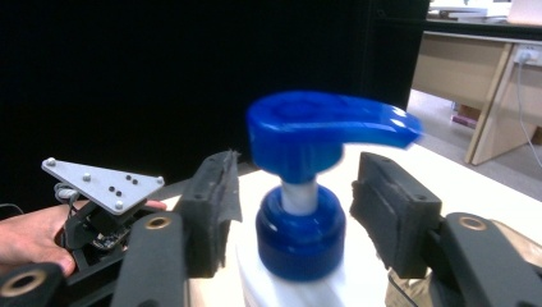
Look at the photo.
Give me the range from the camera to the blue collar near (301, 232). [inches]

~3.8 in

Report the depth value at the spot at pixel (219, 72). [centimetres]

~109.4 cm

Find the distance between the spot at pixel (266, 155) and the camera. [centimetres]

~8.3 cm

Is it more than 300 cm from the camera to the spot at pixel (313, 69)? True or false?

False

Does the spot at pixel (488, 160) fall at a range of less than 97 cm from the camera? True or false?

False

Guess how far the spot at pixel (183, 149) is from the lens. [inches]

~44.4 in

